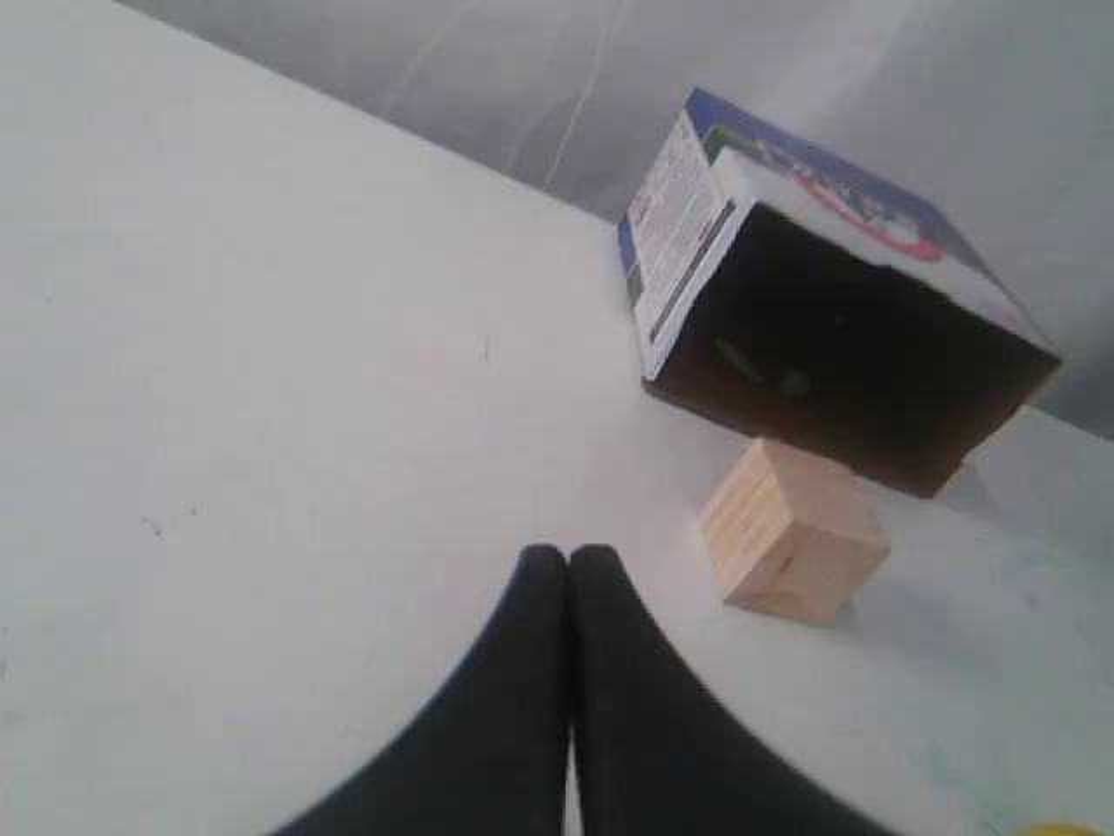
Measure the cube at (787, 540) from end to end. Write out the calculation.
Real span ≈ 8.8 cm
Edge pixels: (738, 605), (842, 469)
Span in the image = √((842 − 738)² + (605 − 469)²) = 171 px
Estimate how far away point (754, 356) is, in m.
0.546
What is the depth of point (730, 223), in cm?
47.1
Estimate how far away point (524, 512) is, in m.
0.391
